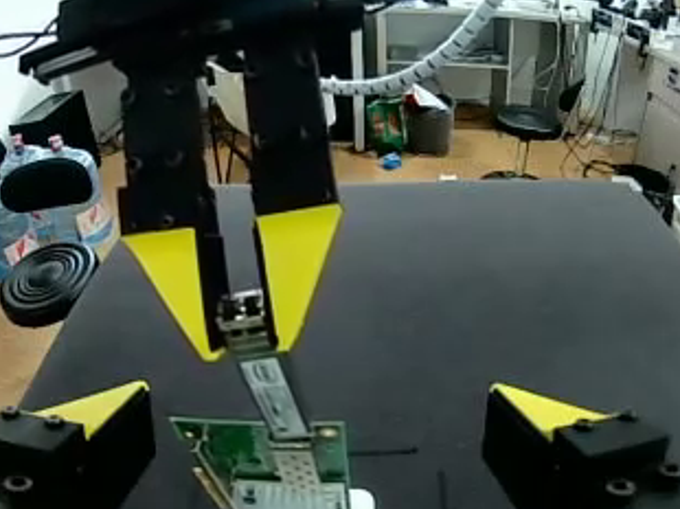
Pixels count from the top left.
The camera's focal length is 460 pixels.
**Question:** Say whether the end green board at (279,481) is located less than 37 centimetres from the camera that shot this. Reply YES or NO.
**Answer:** YES.

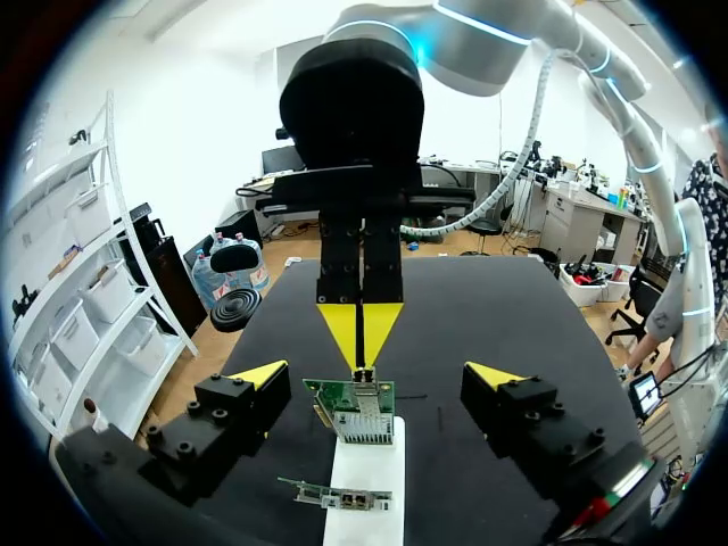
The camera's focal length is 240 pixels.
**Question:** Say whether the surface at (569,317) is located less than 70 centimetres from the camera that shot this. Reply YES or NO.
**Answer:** YES.

